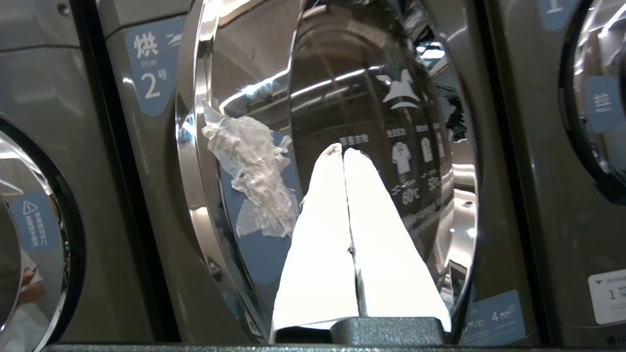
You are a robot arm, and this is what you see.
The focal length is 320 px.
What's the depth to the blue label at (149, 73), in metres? 0.550 metres
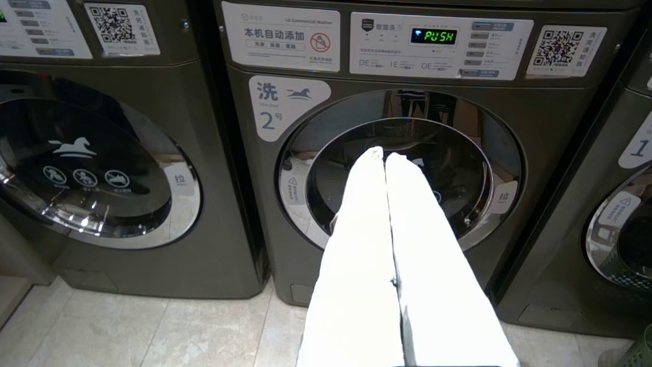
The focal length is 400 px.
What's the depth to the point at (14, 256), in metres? 1.287 metres
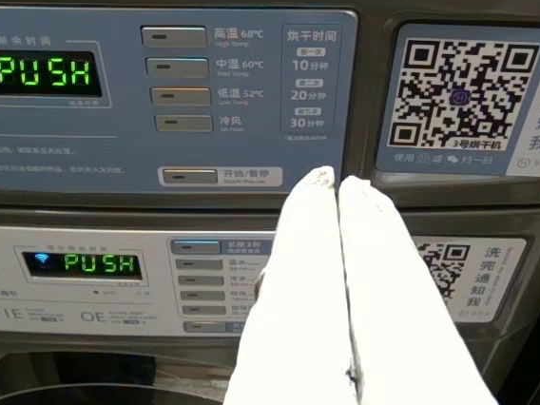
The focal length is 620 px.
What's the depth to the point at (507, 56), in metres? 0.282 metres
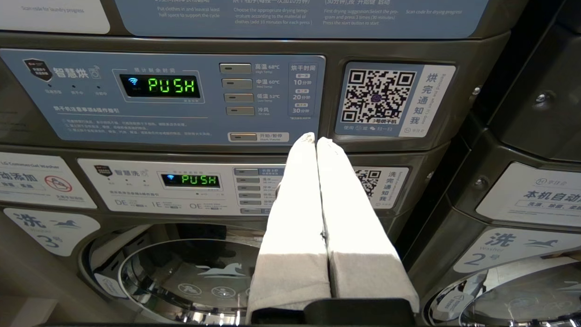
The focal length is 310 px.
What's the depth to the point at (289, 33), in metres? 0.243 metres
